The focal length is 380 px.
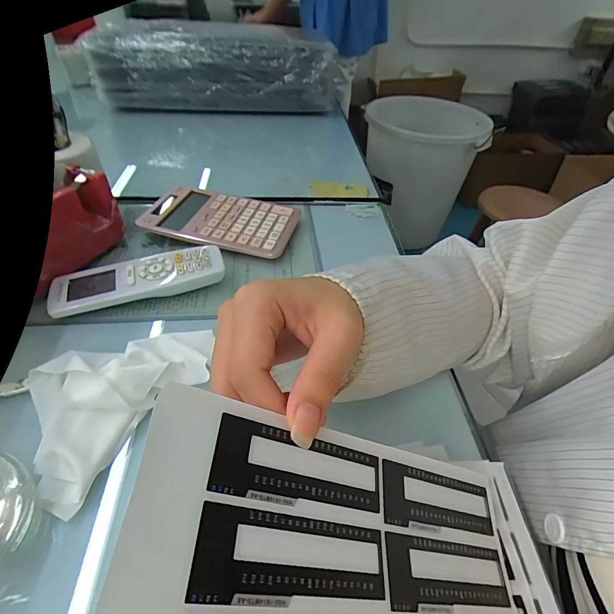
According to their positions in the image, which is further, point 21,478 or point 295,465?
point 21,478

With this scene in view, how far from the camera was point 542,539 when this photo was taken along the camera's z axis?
0.829ft

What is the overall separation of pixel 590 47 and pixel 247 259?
2477mm

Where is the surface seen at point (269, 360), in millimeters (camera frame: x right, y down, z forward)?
(-18, 25, 178)

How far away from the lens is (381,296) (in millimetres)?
226

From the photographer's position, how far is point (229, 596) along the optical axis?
4.99 inches

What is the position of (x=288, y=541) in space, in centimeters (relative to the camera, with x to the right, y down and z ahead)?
(-0.7, 9.1, 14.7)

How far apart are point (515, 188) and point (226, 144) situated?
96.3 centimetres

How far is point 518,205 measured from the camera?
1234 millimetres

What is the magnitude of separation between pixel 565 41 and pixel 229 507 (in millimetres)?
2729

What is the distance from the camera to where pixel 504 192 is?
1222 mm

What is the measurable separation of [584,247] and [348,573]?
9.10 inches

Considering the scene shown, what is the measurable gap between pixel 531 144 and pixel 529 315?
204.4cm

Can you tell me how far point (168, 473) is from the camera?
5.23 inches

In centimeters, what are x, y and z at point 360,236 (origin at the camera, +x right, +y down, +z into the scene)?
(7.2, -9.4, 50.4)

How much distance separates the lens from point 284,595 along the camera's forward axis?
0.449 ft

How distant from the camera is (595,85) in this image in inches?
77.19

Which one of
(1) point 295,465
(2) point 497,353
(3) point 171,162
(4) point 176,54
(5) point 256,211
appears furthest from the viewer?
(3) point 171,162

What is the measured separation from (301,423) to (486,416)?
395 millimetres

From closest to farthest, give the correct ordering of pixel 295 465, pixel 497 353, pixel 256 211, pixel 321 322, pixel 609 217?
pixel 295 465
pixel 321 322
pixel 609 217
pixel 497 353
pixel 256 211

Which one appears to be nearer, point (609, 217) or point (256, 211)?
point (609, 217)

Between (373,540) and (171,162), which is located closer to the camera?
(373,540)

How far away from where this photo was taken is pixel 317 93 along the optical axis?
30.85 inches
